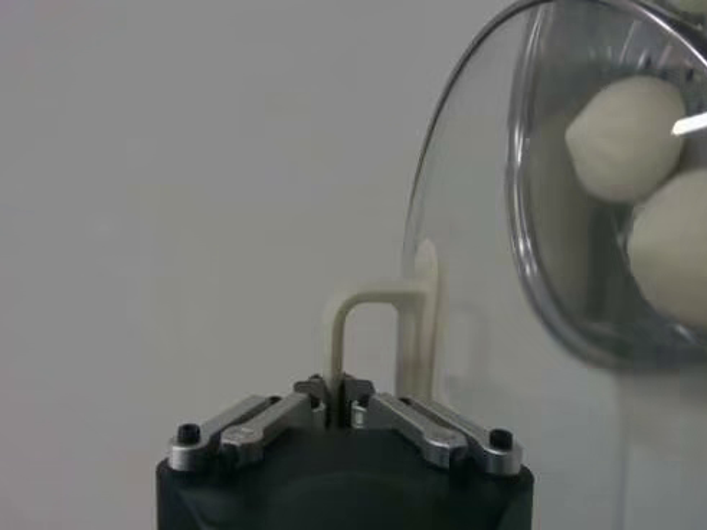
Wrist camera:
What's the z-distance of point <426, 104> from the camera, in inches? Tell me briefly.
Point <426, 104> lies at roughly 21.3 inches from the camera.
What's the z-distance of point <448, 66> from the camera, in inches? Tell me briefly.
Point <448, 66> lies at roughly 20.9 inches from the camera.
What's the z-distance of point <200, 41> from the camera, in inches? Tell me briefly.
Point <200, 41> lies at roughly 20.7 inches from the camera.
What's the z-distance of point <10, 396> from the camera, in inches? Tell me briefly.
Point <10, 396> lies at roughly 21.8 inches from the camera.
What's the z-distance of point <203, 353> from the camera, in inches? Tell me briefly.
Point <203, 353> lies at roughly 22.1 inches from the camera.
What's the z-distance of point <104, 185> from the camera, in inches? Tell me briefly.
Point <104, 185> lies at roughly 21.2 inches from the camera.
